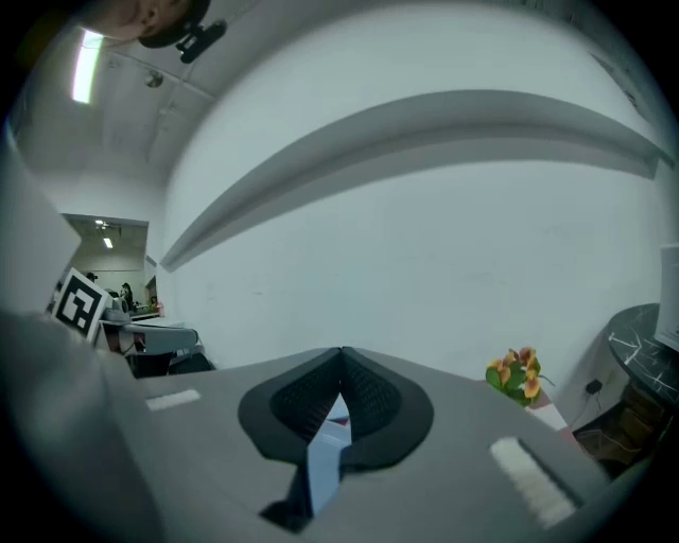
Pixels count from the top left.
measured depth of point (455, 162) ... 0.392 meters
point (417, 194) or point (355, 173) farther away ... point (355, 173)
viewer distance to point (258, 130) ... 0.535 meters
point (346, 205) camera range ... 0.546 meters
point (275, 294) z-depth ... 0.684 meters
measured depth of point (359, 232) ... 0.527 meters
point (417, 194) to point (258, 130) straight line ... 0.723 meters
spatial distance point (346, 205) to point (359, 232) ... 0.115 meters
